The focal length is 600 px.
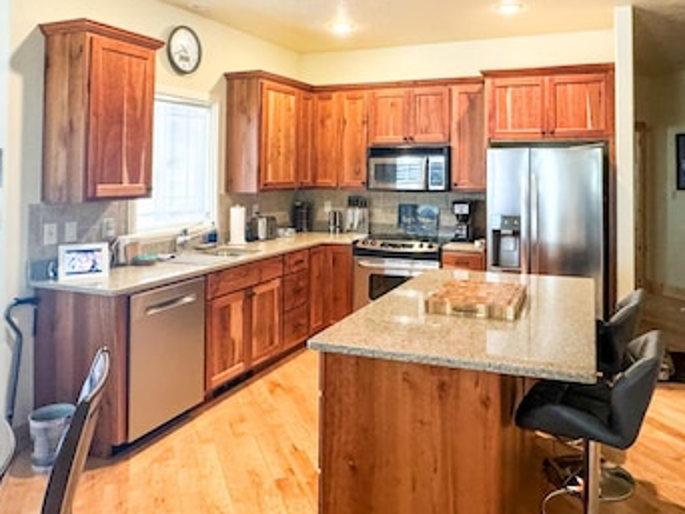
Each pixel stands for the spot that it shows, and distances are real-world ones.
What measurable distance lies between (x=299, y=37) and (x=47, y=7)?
2.35 metres

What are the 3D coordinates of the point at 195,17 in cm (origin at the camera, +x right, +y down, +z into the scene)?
(-110, -182, 477)

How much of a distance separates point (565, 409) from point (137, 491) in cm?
206

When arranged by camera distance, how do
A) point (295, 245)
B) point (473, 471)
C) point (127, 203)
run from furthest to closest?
point (295, 245)
point (127, 203)
point (473, 471)

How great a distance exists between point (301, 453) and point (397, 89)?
356 cm

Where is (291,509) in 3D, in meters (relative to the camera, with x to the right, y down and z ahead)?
(-0.22, 1.14, 2.72)

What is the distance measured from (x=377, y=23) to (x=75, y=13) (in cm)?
226

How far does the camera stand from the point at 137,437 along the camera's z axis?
3353 millimetres

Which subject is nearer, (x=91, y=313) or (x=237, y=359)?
(x=91, y=313)

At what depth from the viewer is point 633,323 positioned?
275cm

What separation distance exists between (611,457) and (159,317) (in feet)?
8.52

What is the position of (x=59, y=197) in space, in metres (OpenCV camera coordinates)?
(-1.57, -0.33, 3.53)

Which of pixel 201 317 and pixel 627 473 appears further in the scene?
pixel 201 317

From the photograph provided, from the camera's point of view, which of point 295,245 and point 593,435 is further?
point 295,245

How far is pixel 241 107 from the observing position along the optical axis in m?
5.09

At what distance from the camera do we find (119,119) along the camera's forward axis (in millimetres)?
3642

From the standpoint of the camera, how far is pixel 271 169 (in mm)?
5238

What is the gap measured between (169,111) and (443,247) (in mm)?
2445

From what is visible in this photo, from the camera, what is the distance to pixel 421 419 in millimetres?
1964

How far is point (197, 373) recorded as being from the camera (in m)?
3.82

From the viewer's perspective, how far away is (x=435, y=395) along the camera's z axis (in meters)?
1.94

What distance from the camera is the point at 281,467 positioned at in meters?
3.14

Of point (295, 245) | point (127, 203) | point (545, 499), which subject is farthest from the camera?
point (295, 245)
